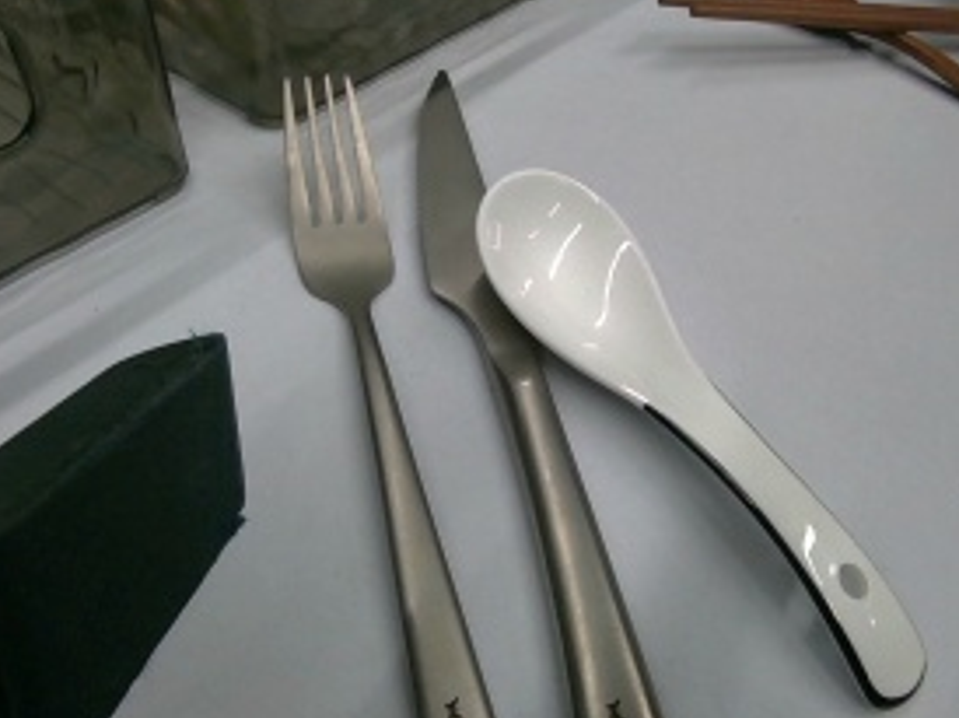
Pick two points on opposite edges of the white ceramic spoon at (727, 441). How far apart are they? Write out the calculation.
Real size: about 13.1 cm
Edges: (493, 188), (921, 651)
Size in pixels = sqrt((921 - 493)^2 + (651 - 188)^2) = 631 px
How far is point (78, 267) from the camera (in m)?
0.18
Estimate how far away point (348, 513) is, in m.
0.15
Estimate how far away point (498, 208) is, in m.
0.18
